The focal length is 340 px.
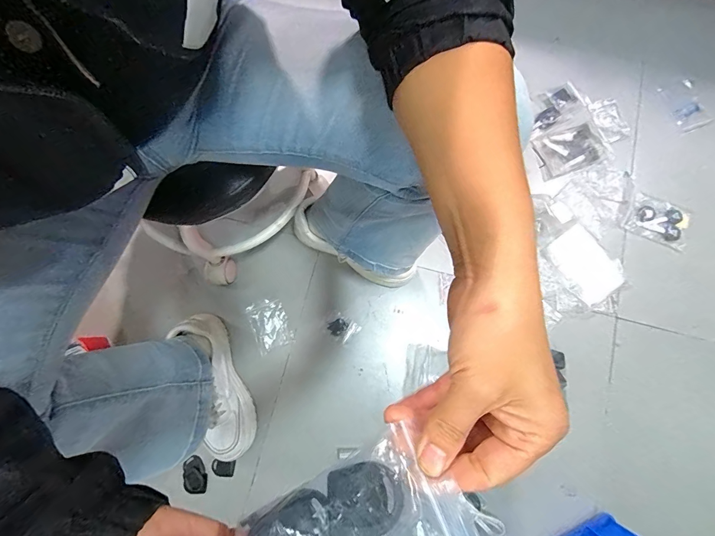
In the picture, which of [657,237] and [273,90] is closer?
[273,90]

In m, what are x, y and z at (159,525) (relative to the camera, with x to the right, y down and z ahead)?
(-0.101, 0.131, 0.172)

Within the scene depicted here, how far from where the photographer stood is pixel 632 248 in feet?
2.291

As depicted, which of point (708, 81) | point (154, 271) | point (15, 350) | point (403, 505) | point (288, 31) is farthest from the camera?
point (708, 81)

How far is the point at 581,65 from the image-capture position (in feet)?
3.151

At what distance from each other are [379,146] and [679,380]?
0.757 m

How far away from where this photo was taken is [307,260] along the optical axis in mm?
663

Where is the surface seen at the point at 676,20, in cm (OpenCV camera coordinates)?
(73.1, -56.5, 77.5)

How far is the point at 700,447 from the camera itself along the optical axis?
646mm

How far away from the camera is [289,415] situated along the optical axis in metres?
0.615

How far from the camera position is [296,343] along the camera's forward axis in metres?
0.637

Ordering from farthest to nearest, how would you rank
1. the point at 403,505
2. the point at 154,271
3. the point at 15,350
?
1. the point at 154,271
2. the point at 15,350
3. the point at 403,505

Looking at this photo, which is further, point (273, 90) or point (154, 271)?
point (154, 271)

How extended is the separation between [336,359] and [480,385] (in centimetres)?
50.7

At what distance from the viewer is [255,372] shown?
62.6 cm

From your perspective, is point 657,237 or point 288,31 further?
point 657,237

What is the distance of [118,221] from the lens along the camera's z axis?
1.170ft

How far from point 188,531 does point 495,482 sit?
16.3cm

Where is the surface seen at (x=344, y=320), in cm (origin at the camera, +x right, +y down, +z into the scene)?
(-2.5, 10.1, 65.1)

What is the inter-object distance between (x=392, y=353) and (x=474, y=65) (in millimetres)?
532

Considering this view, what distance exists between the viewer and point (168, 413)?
0.425 meters

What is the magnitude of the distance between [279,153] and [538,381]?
12.35 inches

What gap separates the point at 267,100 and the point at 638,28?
1038mm
